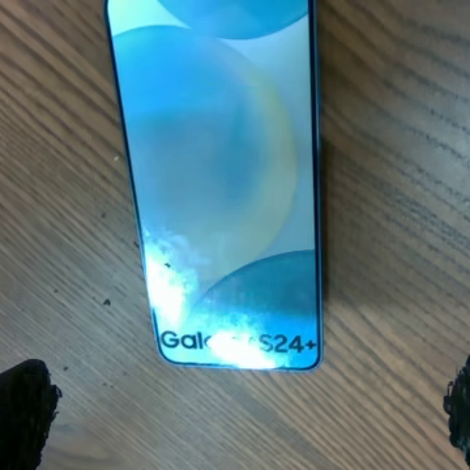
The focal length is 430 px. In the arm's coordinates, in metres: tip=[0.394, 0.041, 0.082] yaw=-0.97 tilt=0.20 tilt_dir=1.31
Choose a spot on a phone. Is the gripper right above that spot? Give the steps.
Phone: pixel (216, 73)
Going straight down, the gripper lands at: (283, 261)
Gap right in the image ≈ -0.025 m
Gap up in the image ≈ 0.071 m
Image right, in the arm's axes = (cos(yaw), sin(yaw)) = (cos(-0.97), sin(-0.97)) = (0.565, -0.825)
Image up, in the arm's axes = (-sin(yaw), cos(yaw)) = (0.825, 0.565)
Move = gap right × image right + gap up × image up = -0.025 × (0.565, -0.825) + 0.071 × (0.825, 0.565) = (0.044, 0.061) m
Target = tip + move = (0.394, 0.041) + (0.044, 0.061) = (0.438, 0.102) m
Distance to move = √(0.044² + 0.061²) = 0.075 m
Lined up (within 0.02 m)? 0.075 ≥ 0.02, so no
